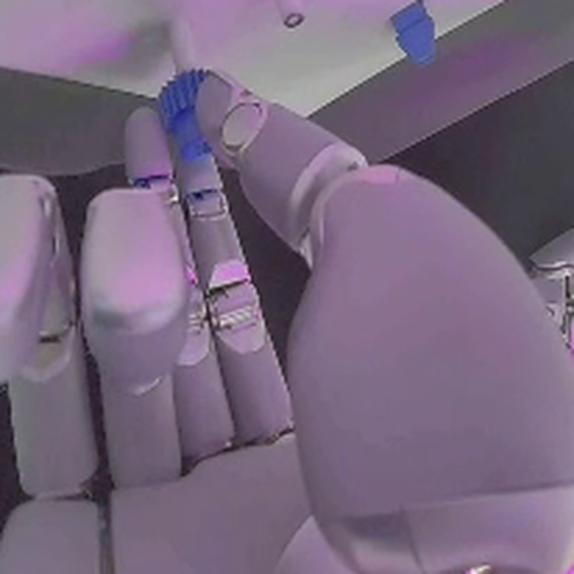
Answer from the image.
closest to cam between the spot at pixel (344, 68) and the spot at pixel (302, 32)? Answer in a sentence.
In the depth comparison of the spot at pixel (344, 68) and the spot at pixel (302, 32), the closer one is the spot at pixel (302, 32).
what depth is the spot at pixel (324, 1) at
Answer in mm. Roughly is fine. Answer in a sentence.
The estimated depth of the spot at pixel (324, 1) from the camera is 143 mm.
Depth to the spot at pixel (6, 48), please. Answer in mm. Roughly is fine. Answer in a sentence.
The distance between the lens and the spot at pixel (6, 48) is 93 mm.
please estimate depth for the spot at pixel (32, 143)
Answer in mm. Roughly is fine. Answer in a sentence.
The camera sees the spot at pixel (32, 143) at a depth of 157 mm.
